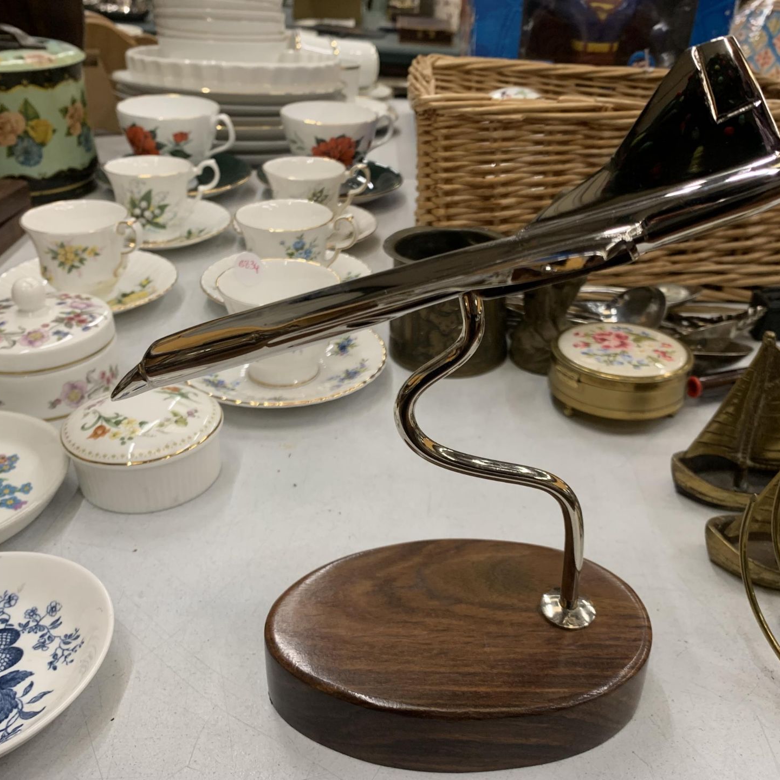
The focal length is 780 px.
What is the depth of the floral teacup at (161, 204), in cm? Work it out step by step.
Opposite edges: (105, 172), (219, 172)
True span ≈ 14.7 cm
Span in the image = 219 - 105 = 114 px
Depth = focal length × true span / span in the image = 780 × 14.7 / 114 = 100.6 cm
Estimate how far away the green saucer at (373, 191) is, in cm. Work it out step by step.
Opposite edges: (261, 181), (400, 173)
True span ≈ 21.6 cm
Span in the image = √((400 - 261)² + (181 - 173)²) = 139 px
Depth = focal length × true span / span in the image = 780 × 21.6 / 139 = 121.2 cm
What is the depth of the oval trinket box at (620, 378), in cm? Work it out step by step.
Opposite edges: (548, 372), (690, 372)
True span ≈ 12.8 cm
Span in the image = 690 - 548 = 142 px
Depth = focal length × true span / span in the image = 780 × 12.8 / 142 = 70.3 cm
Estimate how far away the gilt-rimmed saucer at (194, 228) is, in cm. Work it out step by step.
Opposite edges: (142, 249), (221, 205)
True span ≈ 12.3 cm
Span in the image = √((221 - 142)² + (249 - 205)²) = 90 px
Depth = focal length × true span / span in the image = 780 × 12.3 / 90 = 106.6 cm
